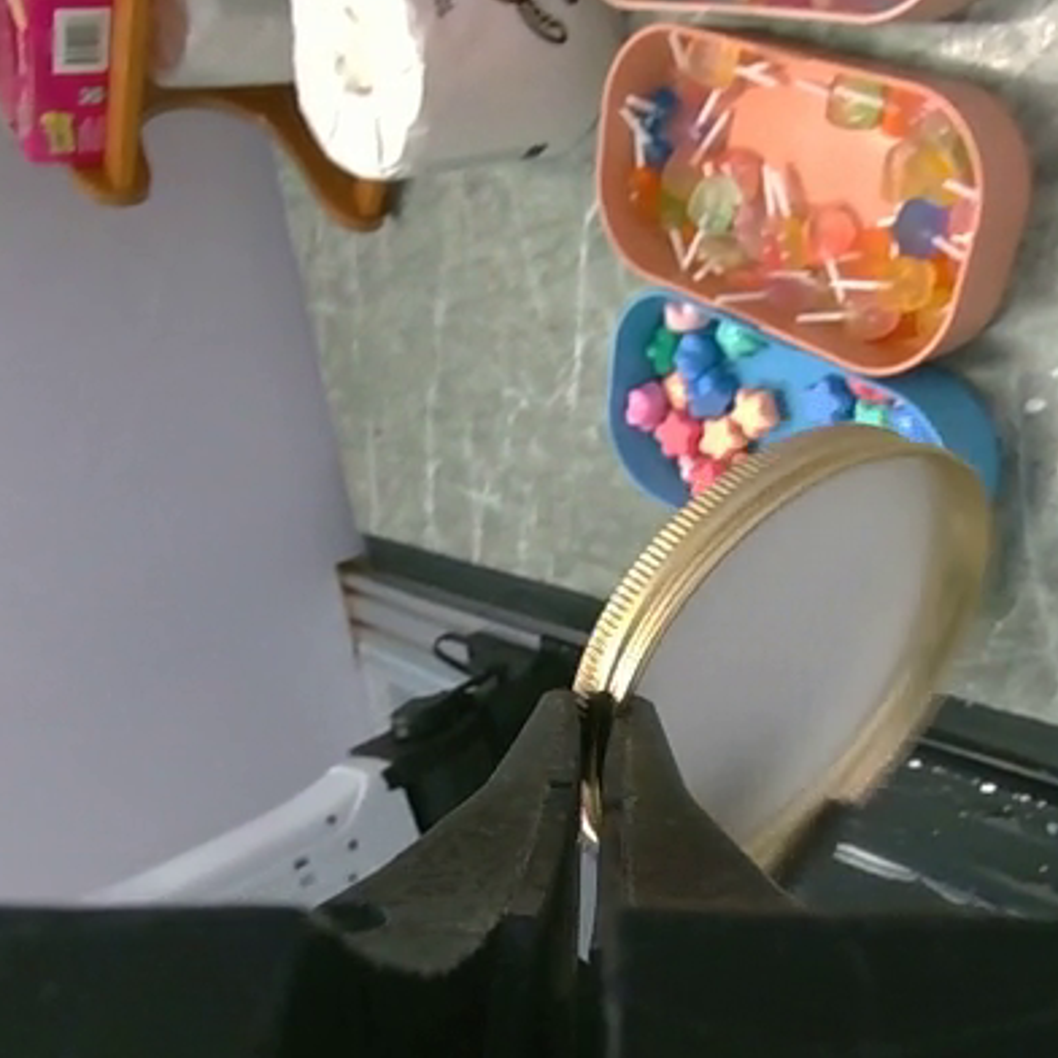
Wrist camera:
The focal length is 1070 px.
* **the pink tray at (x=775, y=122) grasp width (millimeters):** 106
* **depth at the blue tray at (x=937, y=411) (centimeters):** 39.4
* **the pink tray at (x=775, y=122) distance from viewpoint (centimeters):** 43.8
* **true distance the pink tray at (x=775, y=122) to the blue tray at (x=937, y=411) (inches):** 5.7
